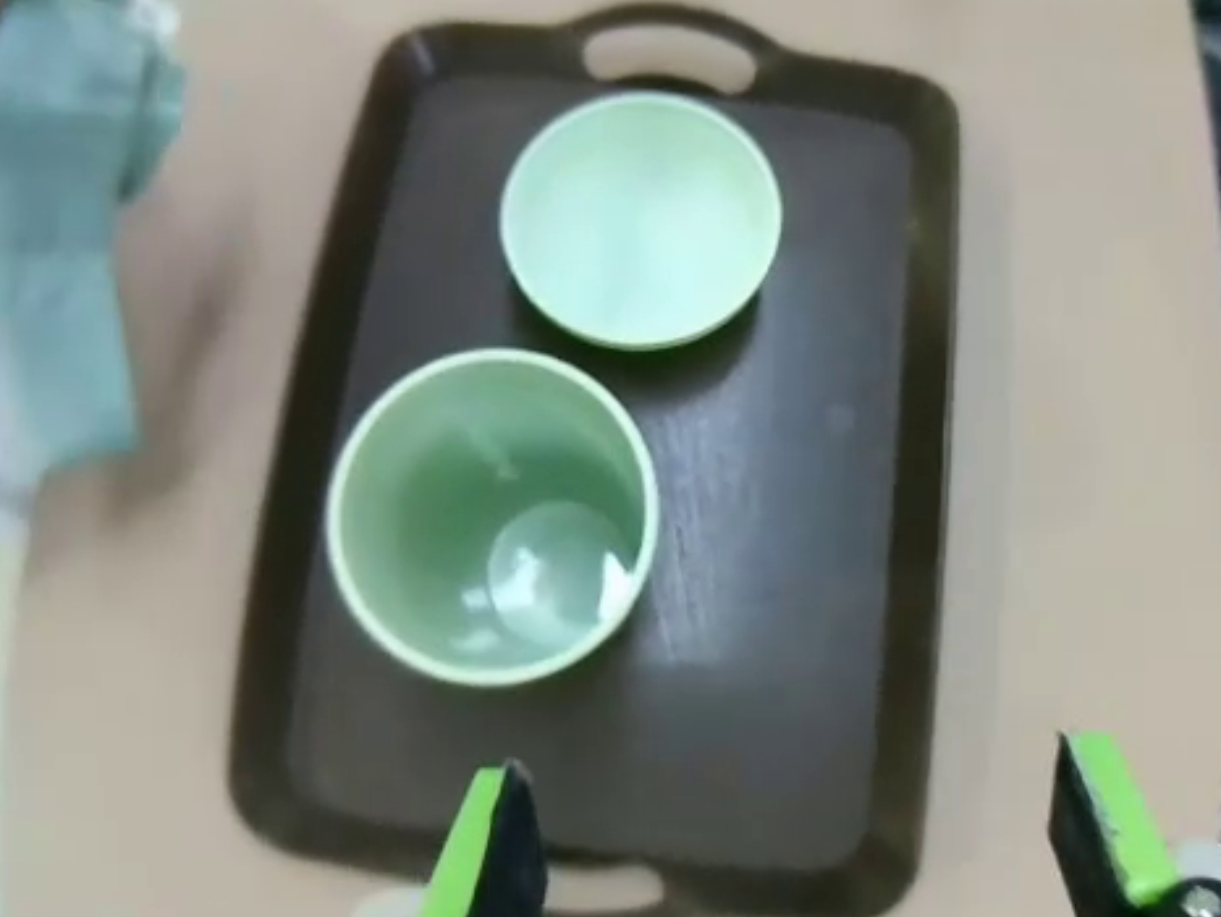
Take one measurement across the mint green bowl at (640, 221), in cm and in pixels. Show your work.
Real size ~ 11.4 cm
Edges: (501, 221), (782, 221)
Apparent size = 782 - 501 = 281 px
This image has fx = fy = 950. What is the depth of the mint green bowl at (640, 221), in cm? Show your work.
Distance = focal length * real size / apparent size = 950 * 11.4 / 281 = 38.5 cm
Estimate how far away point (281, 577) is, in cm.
37.5
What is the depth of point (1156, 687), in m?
0.405
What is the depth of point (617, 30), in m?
0.463
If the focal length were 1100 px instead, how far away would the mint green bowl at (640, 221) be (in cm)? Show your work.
Distance = focal length * real size / apparent size = 1100 * 11.4 / 281 = 44.6 cm
